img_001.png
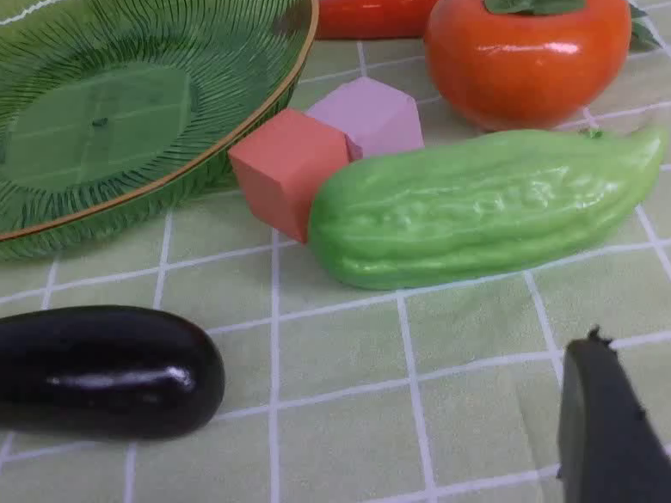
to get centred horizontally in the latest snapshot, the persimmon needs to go left.
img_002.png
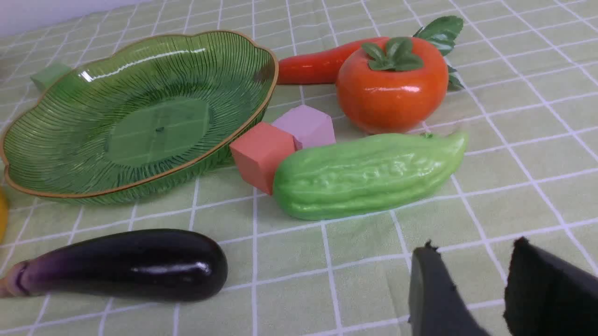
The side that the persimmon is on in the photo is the right.
